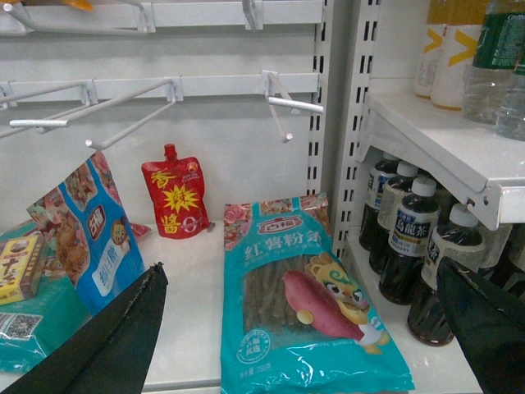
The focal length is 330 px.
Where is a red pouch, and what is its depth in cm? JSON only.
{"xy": [174, 180], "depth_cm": 56.2}
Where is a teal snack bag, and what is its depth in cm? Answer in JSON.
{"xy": [303, 330], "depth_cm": 37.5}
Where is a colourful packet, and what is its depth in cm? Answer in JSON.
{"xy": [80, 217], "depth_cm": 32.9}
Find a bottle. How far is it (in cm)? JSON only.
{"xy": [502, 36], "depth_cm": 34.8}
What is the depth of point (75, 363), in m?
0.063
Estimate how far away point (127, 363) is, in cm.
7.6
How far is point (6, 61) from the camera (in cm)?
48.5
